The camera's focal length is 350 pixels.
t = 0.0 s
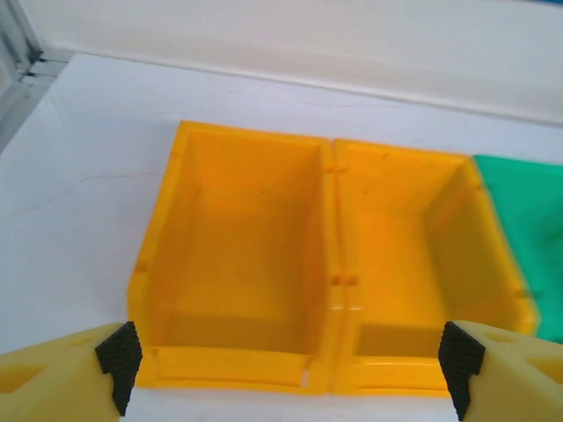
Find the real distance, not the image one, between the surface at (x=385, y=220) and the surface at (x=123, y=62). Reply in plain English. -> The real-world distance between the surface at (x=385, y=220) and the surface at (x=123, y=62) is approximately 0.359 meters.
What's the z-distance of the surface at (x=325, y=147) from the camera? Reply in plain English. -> The camera is separated from the surface at (x=325, y=147) by 0.269 meters.
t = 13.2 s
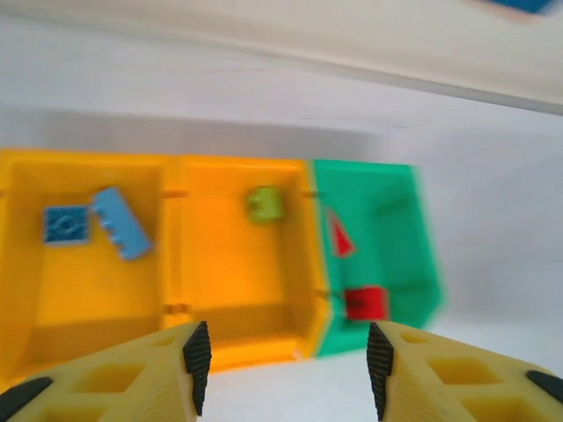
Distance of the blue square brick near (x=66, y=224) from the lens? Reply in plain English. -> The blue square brick near (x=66, y=224) is at a depth of 0.292 meters.
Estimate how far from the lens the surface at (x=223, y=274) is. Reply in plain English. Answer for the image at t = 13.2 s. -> The depth at the surface at (x=223, y=274) is 0.342 meters.
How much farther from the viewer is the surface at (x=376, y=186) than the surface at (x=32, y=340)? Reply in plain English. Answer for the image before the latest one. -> The difference in camera distance, the surface at (x=376, y=186) minus the surface at (x=32, y=340), is 0.071 meters.
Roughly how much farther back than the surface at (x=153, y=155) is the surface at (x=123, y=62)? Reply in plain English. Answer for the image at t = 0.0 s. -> Compared with the surface at (x=153, y=155), the surface at (x=123, y=62) is farther from the lens by 0.075 meters.
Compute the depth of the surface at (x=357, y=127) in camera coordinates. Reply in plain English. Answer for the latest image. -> Looking through the camera, the surface at (x=357, y=127) is about 0.455 meters away.
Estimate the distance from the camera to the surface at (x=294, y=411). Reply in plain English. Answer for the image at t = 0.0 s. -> The range from the camera to the surface at (x=294, y=411) is 0.234 meters.
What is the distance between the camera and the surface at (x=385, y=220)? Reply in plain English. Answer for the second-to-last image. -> From where the picture was taken, the surface at (x=385, y=220) is about 0.330 meters away.
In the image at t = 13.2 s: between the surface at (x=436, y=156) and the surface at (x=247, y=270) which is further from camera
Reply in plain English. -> Between the surface at (x=436, y=156) and the surface at (x=247, y=270), the object deeper in the scene is the surface at (x=436, y=156).
